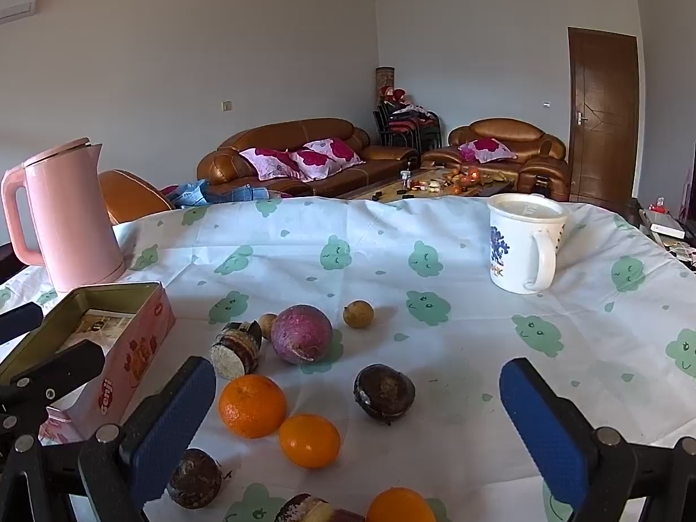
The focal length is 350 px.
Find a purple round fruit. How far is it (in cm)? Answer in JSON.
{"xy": [300, 332], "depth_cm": 26.4}
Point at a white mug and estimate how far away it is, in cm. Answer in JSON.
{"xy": [524, 244], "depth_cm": 33.4}
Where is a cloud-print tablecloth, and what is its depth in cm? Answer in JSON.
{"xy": [605, 334], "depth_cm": 27.0}
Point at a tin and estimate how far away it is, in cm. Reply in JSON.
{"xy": [138, 352], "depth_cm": 26.6}
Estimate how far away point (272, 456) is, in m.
0.20
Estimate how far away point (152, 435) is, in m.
0.07
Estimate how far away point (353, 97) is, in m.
4.02
